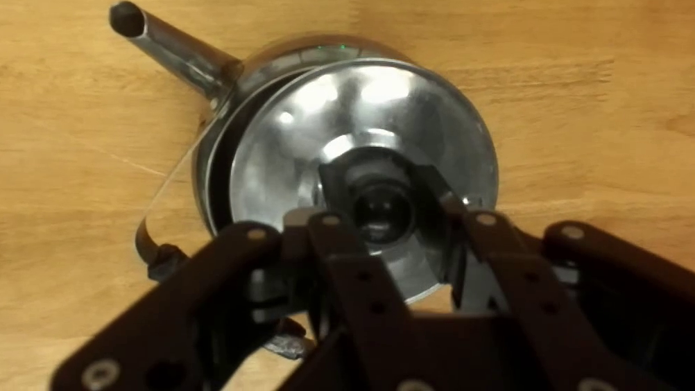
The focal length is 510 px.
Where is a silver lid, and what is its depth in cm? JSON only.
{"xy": [293, 134], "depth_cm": 17.2}
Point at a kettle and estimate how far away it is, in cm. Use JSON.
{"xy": [181, 55], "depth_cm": 18.3}
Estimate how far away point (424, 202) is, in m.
0.159
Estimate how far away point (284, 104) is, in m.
0.171
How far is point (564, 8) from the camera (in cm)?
24.4
